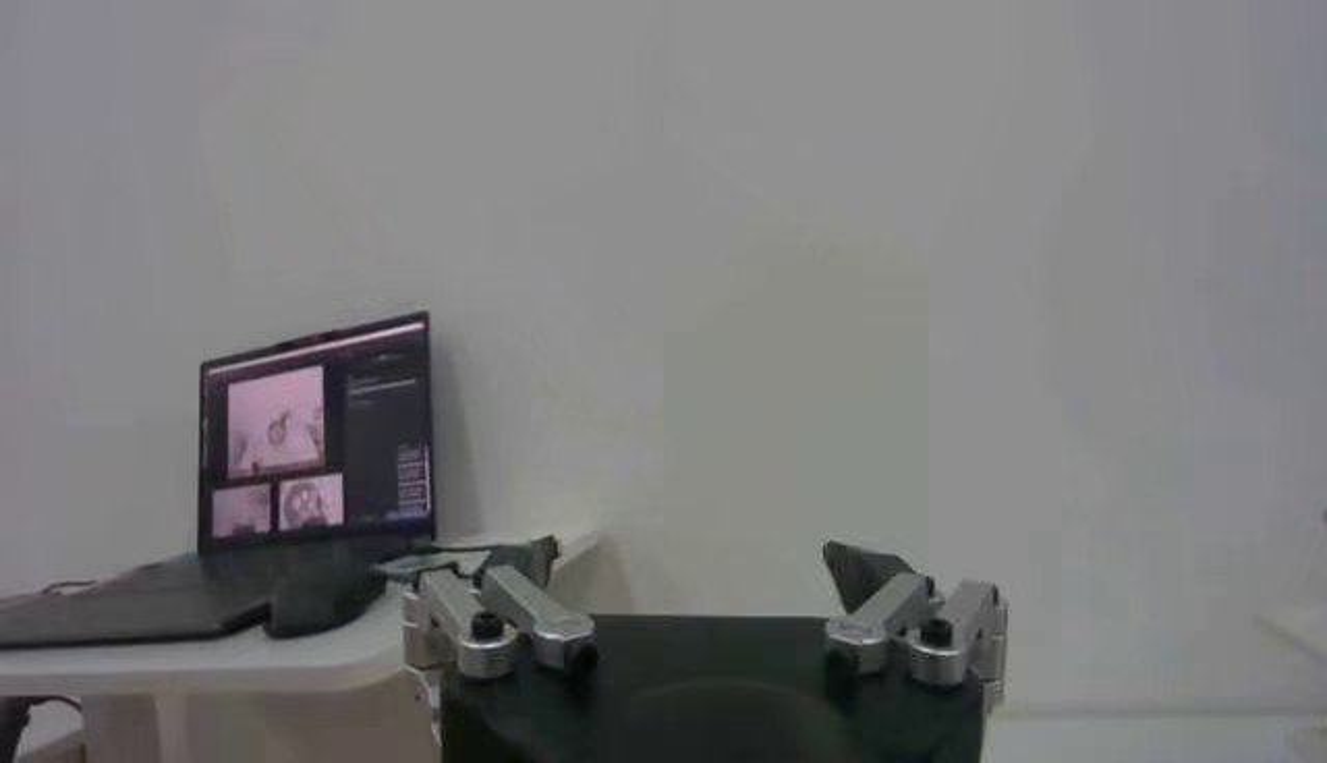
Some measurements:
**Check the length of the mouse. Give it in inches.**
The real-world length of the mouse comes to approximately 3.0 inches.

